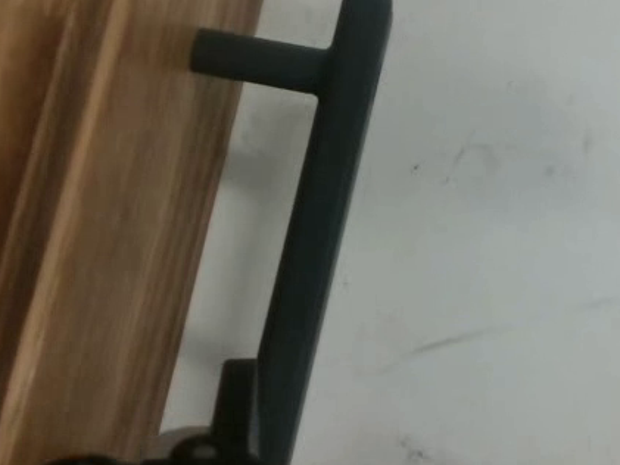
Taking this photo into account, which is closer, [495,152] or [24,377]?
[24,377]

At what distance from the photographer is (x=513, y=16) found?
12.63 inches

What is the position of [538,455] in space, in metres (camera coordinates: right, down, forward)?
(0.076, 0.075, 0.301)

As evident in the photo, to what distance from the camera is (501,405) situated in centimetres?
30.4

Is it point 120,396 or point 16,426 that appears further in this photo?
point 120,396

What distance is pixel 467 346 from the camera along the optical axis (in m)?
0.308

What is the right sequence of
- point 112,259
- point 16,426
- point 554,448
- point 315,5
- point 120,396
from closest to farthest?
point 16,426, point 112,259, point 120,396, point 554,448, point 315,5

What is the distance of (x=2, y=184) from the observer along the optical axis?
0.192 m

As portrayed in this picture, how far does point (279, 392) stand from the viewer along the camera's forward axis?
0.250 m

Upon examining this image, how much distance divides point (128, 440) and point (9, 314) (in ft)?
0.327

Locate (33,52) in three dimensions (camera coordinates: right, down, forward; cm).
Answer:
(-6.0, -4.0, 19.5)

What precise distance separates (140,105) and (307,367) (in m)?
0.086

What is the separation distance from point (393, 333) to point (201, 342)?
0.227 ft

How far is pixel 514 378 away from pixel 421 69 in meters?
0.114

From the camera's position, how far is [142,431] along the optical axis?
0.962 ft

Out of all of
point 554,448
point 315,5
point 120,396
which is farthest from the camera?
point 315,5

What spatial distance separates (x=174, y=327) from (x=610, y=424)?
0.492 feet

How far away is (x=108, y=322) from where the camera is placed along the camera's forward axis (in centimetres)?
23.9

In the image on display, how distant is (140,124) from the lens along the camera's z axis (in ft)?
0.764

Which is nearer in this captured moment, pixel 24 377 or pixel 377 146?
pixel 24 377

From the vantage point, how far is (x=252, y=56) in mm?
260

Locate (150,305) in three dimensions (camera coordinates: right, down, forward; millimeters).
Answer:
(-49, 22, 274)

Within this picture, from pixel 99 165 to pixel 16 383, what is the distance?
0.176ft
